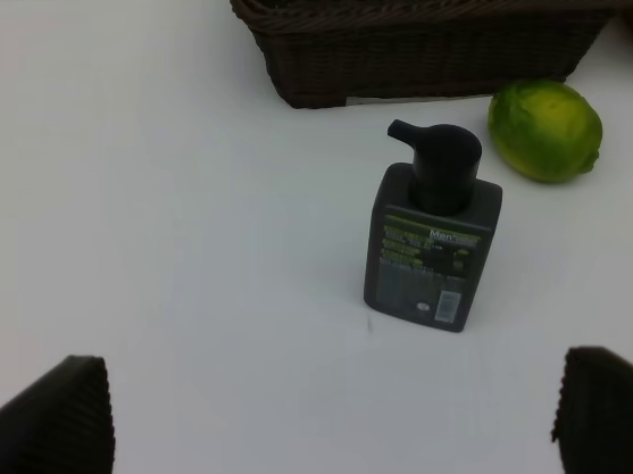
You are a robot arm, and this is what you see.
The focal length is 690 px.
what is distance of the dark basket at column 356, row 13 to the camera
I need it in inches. roughly 18 in
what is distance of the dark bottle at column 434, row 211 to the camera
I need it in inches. roughly 14 in
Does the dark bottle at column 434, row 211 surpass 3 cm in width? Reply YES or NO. YES
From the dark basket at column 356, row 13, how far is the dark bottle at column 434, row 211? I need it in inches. roughly 7 in
